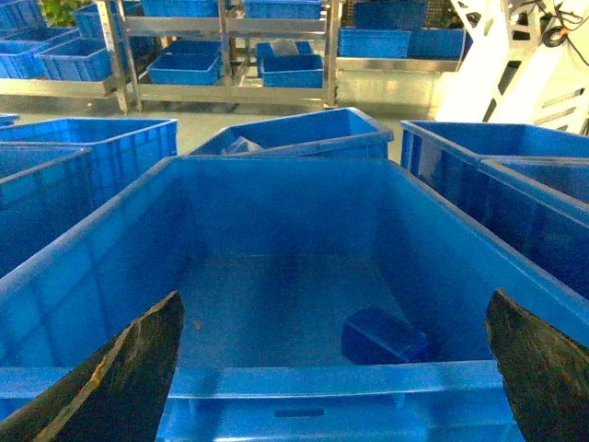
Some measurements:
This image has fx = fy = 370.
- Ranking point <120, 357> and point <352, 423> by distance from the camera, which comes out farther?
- Point <352, 423> is farther.
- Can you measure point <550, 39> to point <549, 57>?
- My estimate is 6.3 cm.
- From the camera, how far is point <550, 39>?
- Estimated at 135.5 cm.
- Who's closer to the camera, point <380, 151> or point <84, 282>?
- Looks like point <84, 282>.
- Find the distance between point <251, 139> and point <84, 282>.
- Around 79.6 cm.
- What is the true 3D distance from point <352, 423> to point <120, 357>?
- Around 12.1 cm.
